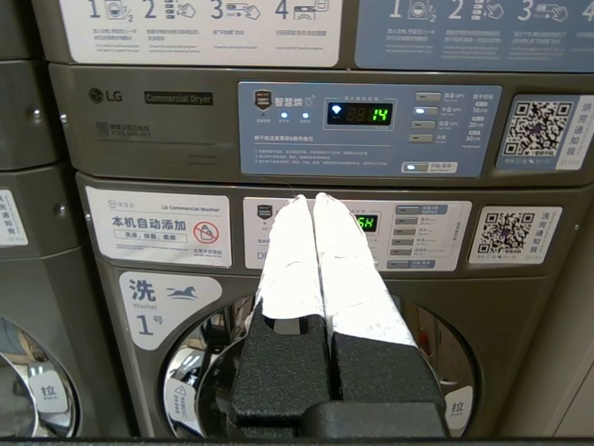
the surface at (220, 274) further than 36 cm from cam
Yes.
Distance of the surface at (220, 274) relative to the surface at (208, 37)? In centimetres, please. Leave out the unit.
29
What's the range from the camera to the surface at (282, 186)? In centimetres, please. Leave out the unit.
47
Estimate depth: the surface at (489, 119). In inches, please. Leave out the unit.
17
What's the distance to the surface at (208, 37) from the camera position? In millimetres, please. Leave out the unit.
396
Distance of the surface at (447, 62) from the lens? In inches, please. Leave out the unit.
16
